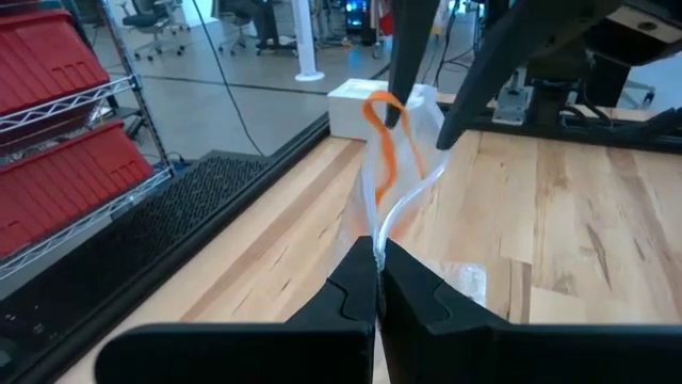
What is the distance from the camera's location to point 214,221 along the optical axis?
440mm

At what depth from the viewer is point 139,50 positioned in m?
4.75

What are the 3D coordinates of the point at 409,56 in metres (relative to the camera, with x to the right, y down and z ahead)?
(0.026, -0.055, 0.136)

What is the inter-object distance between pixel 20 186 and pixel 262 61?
373.5cm

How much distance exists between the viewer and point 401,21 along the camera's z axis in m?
0.14

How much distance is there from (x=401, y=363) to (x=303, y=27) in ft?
11.53

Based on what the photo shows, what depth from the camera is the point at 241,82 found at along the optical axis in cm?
361.6

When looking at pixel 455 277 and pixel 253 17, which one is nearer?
pixel 455 277

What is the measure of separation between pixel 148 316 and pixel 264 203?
20.4 centimetres

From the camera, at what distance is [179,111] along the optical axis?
3051 mm

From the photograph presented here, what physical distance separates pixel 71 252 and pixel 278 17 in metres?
4.32

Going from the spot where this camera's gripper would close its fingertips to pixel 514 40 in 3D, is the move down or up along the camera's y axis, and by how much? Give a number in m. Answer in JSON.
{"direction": "up", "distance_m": 0.078}

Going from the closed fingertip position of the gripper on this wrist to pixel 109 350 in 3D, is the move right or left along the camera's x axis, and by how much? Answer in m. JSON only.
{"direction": "left", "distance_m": 0.034}

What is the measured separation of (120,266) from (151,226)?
0.11m

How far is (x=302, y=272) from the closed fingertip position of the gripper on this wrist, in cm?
28.3

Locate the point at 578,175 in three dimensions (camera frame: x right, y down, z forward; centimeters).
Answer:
(34.2, -2.9, 49.9)

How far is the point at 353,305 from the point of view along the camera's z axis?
0.06 metres

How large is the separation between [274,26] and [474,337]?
15.387 feet

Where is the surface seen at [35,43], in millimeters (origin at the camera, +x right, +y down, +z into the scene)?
(-812, -401, 902)

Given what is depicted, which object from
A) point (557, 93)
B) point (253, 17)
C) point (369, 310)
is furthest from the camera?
point (253, 17)

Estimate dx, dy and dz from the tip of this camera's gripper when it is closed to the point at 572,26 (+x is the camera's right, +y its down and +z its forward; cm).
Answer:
(8.5, -8.9, 3.2)

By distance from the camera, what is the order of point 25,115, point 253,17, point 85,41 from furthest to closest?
1. point 253,17
2. point 85,41
3. point 25,115

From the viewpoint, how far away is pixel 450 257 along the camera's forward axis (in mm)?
384

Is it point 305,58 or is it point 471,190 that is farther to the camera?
point 305,58

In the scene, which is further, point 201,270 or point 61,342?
point 201,270

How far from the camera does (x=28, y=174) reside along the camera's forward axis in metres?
0.96

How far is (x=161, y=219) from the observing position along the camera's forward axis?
0.72 metres
